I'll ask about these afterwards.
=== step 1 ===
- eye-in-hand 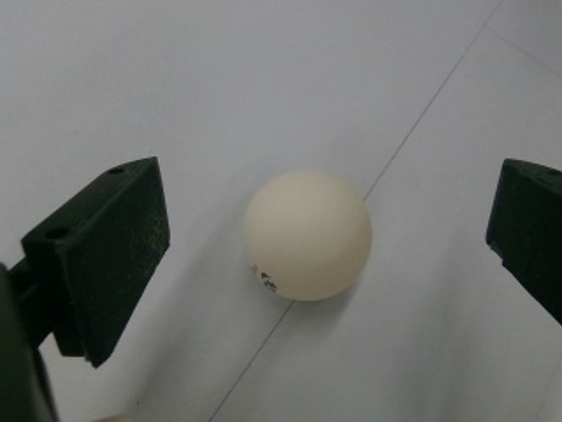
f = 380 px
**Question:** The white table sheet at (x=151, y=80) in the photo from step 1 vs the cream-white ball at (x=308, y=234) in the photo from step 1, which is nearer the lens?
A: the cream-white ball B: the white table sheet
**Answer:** A

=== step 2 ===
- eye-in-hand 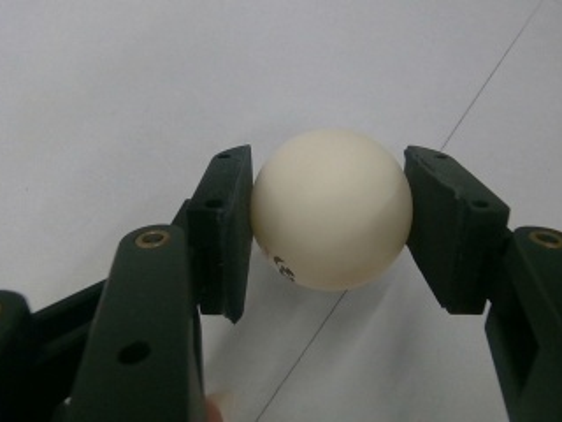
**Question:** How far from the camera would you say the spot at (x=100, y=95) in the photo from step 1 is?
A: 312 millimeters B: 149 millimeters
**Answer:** B

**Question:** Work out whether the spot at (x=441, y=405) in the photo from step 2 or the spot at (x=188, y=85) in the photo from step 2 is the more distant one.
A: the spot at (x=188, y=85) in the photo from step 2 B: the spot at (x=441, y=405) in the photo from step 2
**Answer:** A

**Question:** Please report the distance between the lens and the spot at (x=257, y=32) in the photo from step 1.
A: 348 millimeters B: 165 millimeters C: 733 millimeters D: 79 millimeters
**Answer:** B

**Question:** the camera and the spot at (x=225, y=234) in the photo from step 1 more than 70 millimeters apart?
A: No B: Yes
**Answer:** B

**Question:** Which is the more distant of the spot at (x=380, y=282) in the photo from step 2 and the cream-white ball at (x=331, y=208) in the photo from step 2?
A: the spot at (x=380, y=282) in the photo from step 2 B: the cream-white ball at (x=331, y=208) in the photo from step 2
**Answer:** A

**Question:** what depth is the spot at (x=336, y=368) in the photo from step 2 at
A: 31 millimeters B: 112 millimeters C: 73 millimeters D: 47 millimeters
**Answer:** B

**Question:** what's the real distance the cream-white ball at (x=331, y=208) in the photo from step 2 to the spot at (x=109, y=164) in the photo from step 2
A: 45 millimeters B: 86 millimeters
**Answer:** B

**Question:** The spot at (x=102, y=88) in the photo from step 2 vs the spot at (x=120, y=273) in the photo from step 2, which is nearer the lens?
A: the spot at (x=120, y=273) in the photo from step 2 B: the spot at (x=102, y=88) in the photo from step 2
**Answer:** A

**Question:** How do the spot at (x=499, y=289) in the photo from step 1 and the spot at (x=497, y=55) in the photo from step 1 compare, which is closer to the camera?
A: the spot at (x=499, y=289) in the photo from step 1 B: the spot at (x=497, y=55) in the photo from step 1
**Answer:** A

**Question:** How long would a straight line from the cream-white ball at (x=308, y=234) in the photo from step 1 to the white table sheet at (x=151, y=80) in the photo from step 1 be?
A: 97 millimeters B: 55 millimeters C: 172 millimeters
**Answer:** A

